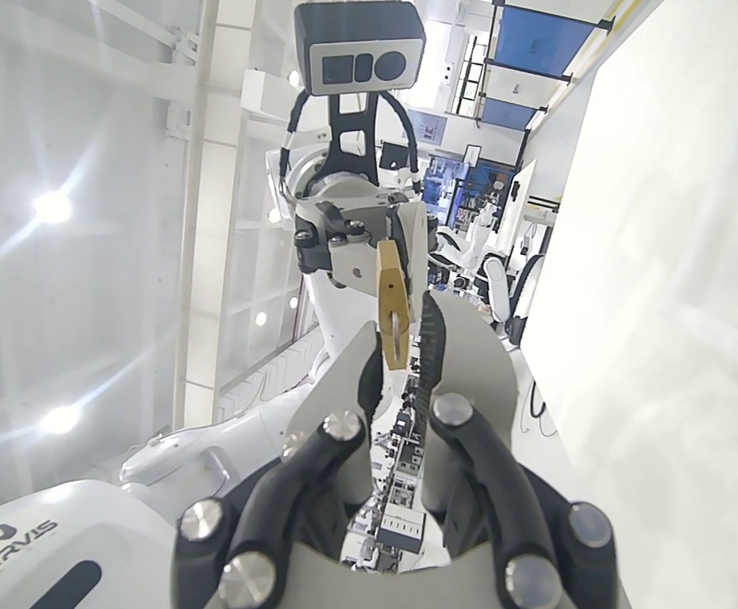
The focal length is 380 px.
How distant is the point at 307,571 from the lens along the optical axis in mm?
60

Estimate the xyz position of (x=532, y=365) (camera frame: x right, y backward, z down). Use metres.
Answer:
(0.327, -0.717, 0.120)

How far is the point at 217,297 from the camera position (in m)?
4.054

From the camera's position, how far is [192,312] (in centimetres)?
411.3

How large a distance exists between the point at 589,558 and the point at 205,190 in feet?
14.338

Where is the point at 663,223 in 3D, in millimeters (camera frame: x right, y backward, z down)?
(302, -360, -85)

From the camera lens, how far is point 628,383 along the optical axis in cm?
35.9

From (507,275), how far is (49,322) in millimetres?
3653

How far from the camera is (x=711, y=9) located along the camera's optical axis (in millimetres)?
339

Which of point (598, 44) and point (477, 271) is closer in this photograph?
point (477, 271)

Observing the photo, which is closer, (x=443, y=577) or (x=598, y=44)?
(x=443, y=577)

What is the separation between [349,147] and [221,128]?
162.67 inches

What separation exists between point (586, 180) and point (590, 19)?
12.383ft

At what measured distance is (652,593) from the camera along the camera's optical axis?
24.2 cm

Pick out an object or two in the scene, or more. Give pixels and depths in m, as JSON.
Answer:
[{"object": "key", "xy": [395, 337], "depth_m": 0.137}]

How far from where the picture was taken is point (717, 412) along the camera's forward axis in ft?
0.759

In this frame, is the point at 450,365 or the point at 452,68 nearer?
the point at 450,365

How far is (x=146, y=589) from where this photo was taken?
0.995 feet
